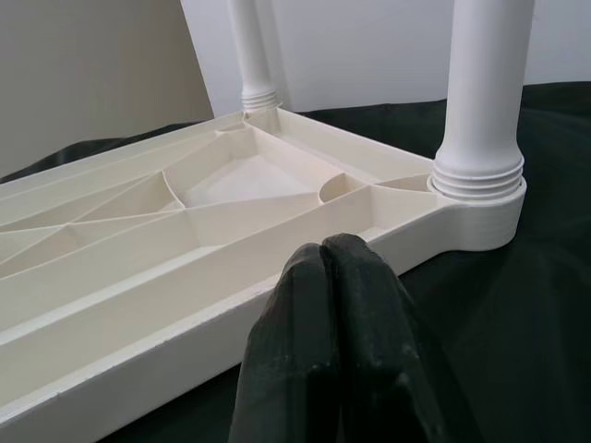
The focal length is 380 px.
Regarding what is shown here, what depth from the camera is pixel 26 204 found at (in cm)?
28.3

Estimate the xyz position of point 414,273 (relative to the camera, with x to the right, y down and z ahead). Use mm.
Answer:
(62, 30, 194)

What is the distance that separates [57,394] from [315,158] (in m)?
0.198

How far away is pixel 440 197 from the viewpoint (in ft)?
0.639

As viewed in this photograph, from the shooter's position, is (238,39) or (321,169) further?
(238,39)

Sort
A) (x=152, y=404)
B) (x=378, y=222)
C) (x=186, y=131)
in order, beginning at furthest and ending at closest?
(x=186, y=131) > (x=378, y=222) > (x=152, y=404)

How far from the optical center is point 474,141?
18.1 cm

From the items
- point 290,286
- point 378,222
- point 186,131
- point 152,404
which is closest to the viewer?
point 290,286

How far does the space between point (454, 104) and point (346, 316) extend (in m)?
0.154

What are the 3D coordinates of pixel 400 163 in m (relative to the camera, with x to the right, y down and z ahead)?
(0.066, -0.033, 0.236)

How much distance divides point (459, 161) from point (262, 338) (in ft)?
0.519

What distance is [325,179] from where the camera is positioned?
0.848 ft

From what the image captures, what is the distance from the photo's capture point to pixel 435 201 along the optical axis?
19.7 centimetres

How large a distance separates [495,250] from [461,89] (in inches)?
3.39

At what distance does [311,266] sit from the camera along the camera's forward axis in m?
0.073

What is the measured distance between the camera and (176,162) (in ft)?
1.086

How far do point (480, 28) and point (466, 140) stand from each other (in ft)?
0.162

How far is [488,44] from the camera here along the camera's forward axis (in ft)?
0.538

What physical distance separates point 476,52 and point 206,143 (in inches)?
9.98

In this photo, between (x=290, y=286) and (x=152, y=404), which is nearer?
(x=290, y=286)

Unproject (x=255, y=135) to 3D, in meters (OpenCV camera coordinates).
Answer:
(-0.040, -0.081, 0.373)

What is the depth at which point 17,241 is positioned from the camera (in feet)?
0.802

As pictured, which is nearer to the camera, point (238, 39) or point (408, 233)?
point (408, 233)
